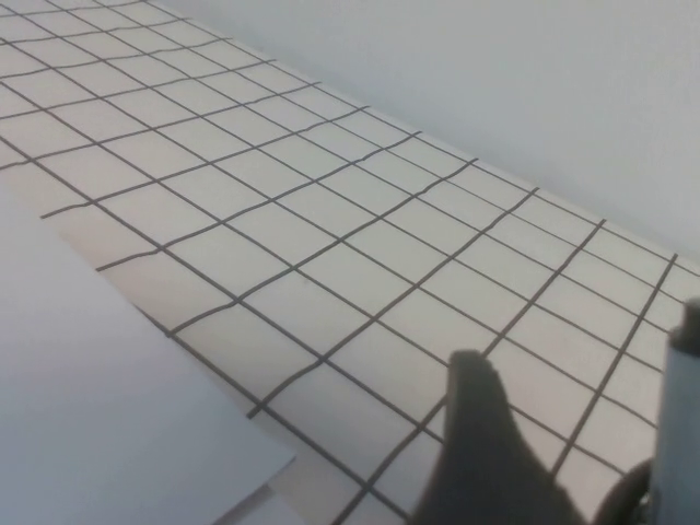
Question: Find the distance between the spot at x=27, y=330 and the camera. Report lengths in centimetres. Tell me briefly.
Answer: The spot at x=27, y=330 appears at a camera distance of 19.7cm.

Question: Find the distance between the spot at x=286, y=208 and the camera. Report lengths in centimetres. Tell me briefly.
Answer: The spot at x=286, y=208 appears at a camera distance of 35.8cm.

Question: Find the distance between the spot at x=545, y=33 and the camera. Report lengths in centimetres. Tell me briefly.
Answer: The spot at x=545, y=33 appears at a camera distance of 41.6cm.

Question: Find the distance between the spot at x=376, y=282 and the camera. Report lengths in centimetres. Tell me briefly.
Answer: The spot at x=376, y=282 appears at a camera distance of 32.1cm.

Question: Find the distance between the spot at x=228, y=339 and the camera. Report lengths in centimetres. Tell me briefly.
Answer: The spot at x=228, y=339 appears at a camera distance of 26.4cm.

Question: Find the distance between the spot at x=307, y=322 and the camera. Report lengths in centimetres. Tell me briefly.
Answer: The spot at x=307, y=322 appears at a camera distance of 28.4cm.

